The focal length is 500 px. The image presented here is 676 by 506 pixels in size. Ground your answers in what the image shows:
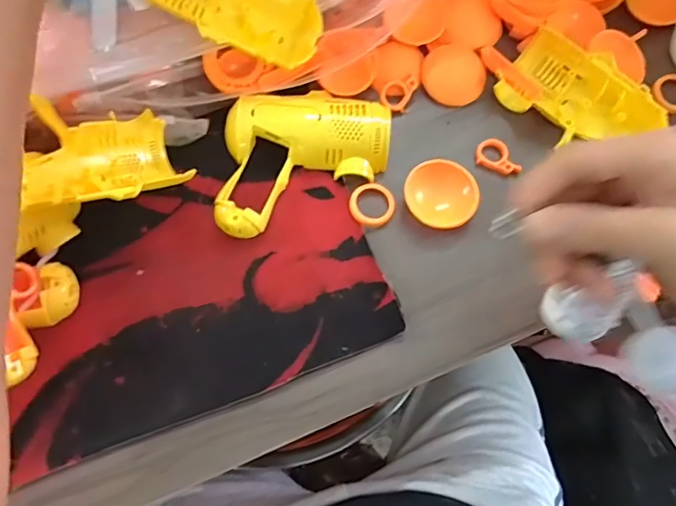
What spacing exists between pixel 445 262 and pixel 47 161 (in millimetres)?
290

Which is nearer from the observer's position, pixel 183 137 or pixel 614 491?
pixel 183 137

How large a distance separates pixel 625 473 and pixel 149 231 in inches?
21.18

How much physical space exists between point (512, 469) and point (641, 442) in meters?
0.163

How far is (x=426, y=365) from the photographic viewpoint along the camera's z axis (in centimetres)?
36.1

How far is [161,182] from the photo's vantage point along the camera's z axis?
384 millimetres

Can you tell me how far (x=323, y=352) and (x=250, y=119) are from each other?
187mm

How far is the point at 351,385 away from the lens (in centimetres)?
36.1

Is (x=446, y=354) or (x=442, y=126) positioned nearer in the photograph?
(x=446, y=354)

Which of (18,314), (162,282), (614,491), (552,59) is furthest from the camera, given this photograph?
(614,491)

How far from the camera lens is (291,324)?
373 millimetres

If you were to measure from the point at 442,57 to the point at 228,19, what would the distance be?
179mm

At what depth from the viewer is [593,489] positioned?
540 millimetres

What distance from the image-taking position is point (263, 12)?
391mm

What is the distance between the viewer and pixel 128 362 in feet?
1.195

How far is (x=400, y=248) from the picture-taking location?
0.383 meters

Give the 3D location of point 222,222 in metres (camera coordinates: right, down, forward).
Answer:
(-0.088, -0.023, 0.380)

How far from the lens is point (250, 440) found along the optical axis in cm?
34.9

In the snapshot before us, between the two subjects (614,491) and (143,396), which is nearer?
(143,396)

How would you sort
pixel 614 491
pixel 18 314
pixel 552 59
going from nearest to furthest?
pixel 18 314 < pixel 552 59 < pixel 614 491

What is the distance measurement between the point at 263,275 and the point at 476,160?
0.195 m

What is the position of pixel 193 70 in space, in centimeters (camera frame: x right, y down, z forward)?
(-12.0, -15.2, 41.8)

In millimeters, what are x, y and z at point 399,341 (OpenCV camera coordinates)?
(45, 65, 366)
